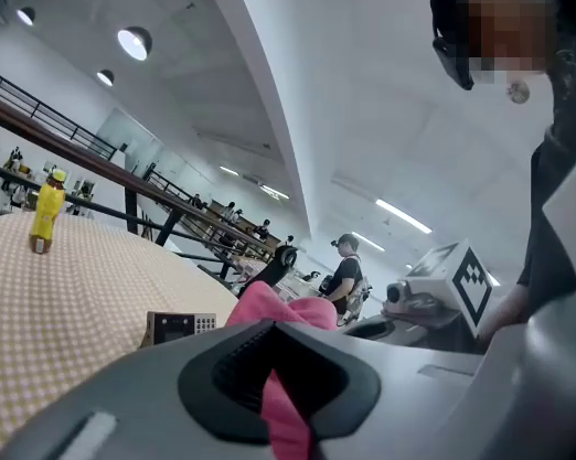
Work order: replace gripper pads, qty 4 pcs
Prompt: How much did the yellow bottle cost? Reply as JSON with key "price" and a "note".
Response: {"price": null, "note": "can't tell the price from the photo"}

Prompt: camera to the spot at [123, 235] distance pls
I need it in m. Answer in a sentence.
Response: It's 0.54 m away.

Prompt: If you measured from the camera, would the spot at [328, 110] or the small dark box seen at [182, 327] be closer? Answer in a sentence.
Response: That would be the small dark box seen at [182, 327].

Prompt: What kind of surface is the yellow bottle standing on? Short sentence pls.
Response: It's standing on a table covered with a checkered cloth.

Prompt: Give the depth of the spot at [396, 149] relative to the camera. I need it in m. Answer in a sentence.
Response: That's 2.85 m.

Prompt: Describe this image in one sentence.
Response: A tilted wide-angle view past a gripper holding pink cloth, with a checkered-cloth table, a yellow bottle and a few people in a large white room with ceiling lights.

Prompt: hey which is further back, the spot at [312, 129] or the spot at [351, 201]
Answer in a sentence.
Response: I'd go with the spot at [351, 201].

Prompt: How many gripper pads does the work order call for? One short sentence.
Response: The work order calls for 4 pcs.

